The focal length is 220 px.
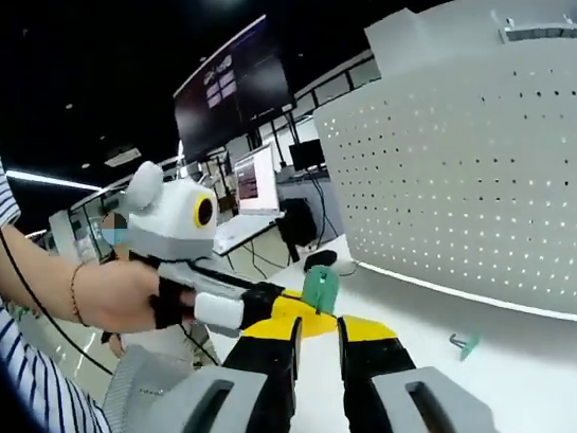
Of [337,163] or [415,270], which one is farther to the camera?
[337,163]

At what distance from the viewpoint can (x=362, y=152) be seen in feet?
1.236

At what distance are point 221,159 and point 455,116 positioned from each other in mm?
4496

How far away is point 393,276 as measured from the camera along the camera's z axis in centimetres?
42.5

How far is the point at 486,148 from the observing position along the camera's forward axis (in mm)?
183

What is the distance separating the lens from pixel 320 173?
279.9 centimetres

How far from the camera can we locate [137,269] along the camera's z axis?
14.7cm

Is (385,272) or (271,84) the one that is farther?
(271,84)

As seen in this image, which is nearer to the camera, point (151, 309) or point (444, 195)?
point (151, 309)

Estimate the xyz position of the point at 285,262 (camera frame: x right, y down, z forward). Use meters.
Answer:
(-0.039, 0.501, 2.439)

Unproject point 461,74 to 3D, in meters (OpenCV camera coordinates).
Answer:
(0.202, -0.174, 0.169)

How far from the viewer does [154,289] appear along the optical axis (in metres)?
0.145

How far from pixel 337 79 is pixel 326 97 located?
1.636ft

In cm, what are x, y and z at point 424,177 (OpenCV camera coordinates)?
(20.0, -5.8, 28.6)

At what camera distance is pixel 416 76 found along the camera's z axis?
22.4 centimetres

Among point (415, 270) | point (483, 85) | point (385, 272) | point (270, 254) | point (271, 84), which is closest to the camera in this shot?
point (483, 85)

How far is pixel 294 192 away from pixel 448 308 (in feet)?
8.922

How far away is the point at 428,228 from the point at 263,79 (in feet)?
1.928

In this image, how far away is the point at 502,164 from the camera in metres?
0.170

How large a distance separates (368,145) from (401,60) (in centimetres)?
276.6

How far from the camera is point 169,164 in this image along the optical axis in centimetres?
522.8

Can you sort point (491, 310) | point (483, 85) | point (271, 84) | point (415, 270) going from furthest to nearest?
point (271, 84)
point (415, 270)
point (491, 310)
point (483, 85)

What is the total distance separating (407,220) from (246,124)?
562mm
